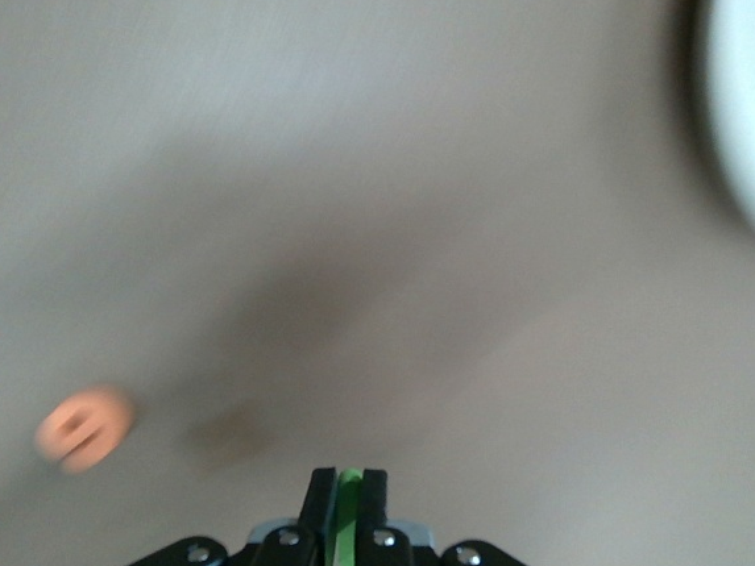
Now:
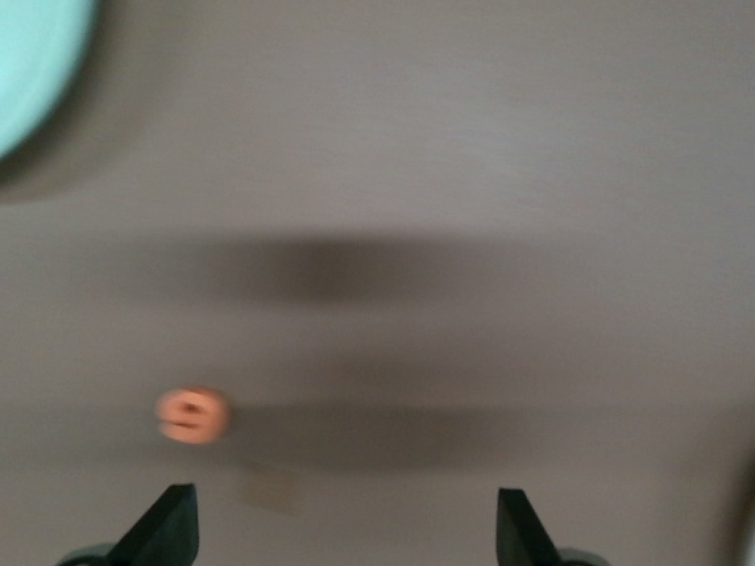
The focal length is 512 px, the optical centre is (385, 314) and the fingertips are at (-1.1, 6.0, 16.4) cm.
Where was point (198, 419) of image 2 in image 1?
[92, 428]
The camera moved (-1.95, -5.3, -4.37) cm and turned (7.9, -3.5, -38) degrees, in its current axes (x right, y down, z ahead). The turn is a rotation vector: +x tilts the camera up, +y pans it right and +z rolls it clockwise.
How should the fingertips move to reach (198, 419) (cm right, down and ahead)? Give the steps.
Match in image 1: (92, 428)
Lens distortion: small
Corrected for the turn = (92, 428) rotated by (-7.9, 3.5, 38) degrees = (97, 300)
Shift in y = 300 − 419 = -119 px
Pixels from centre = 300 − 314 = -14 px
Depth = (focal length × move down − pixels from centre × move ahead) ÷ shift = (512 × (-5.3) − (-14) × (-4.37)) ÷ (-119) = (-2713.6 − 61.18) ÷ (-119) = -2774.78 ÷ (-119) = 23.3 cm
Right of the camera = (x − centre x) × depth ÷ focal length = (198 − 385) × 23.3 ÷ 512 = -8.5 cm
Down from the camera = (y − centre y) × depth ÷ focal length = (419 − 314) × 23.3 ÷ 512 = 4.8 cm
From the fingertips = (right, down, depth) − fingertips = (-8.5, 4.8, 23.3) − (-1.1, 6.0, 16.4) = (-7.4, -1.2, 6.9) cm
Would the fingertips close on that exact spot? no
